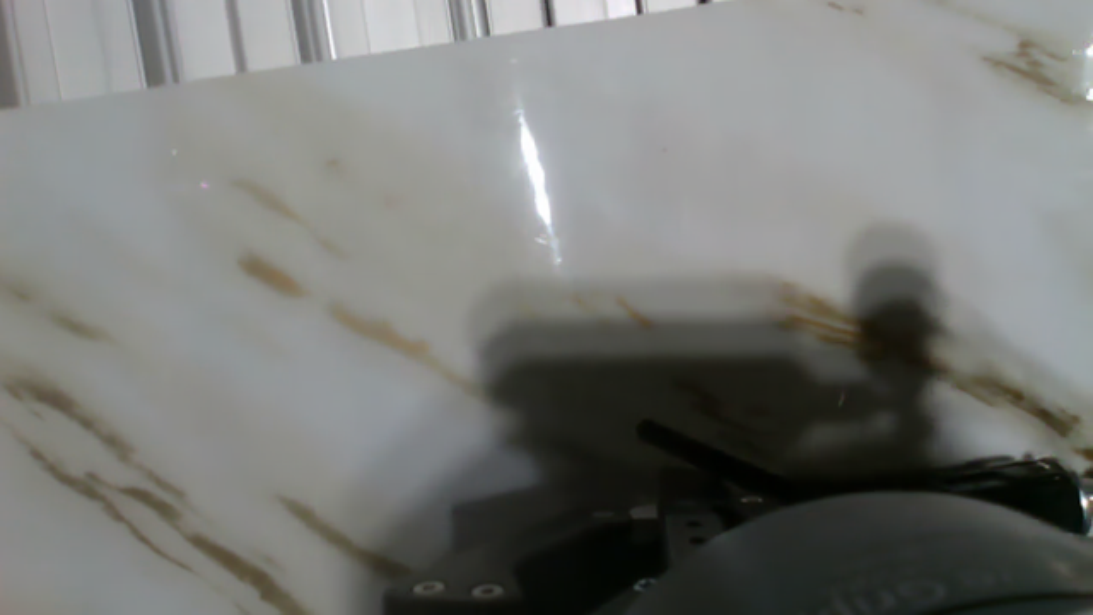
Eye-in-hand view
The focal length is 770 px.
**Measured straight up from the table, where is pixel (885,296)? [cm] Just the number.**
0.0

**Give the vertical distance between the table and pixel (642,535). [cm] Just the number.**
10.2

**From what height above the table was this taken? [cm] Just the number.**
23.1

